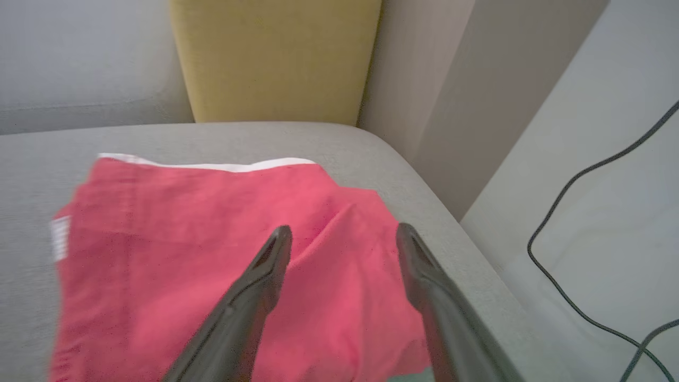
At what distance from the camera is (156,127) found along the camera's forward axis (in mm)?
319

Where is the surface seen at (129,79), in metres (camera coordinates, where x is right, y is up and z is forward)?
(-0.368, 0.232, 0.444)

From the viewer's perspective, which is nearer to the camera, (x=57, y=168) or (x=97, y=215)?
(x=97, y=215)

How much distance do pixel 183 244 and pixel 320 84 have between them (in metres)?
0.345

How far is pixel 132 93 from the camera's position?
17.02 inches

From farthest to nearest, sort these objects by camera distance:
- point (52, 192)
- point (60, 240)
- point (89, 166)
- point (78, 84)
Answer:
1. point (78, 84)
2. point (89, 166)
3. point (52, 192)
4. point (60, 240)

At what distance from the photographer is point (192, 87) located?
16.13 inches

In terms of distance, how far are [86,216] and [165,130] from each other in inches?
6.16

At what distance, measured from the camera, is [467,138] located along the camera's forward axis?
0.422m

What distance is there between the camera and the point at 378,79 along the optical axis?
1.486 feet

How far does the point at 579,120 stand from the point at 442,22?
0.263 m

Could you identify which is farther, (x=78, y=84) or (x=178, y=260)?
(x=78, y=84)

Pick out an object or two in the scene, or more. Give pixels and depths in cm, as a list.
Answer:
- garment [159,239]: 20.2 cm
- white tag [59,239]: 18.4 cm

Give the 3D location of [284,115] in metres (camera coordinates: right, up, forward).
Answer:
(-0.097, 0.167, 0.452)

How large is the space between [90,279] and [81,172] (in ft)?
0.417

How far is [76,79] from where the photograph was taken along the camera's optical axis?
0.407m

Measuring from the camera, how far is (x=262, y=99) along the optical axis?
421 mm

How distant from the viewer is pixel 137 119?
0.430m
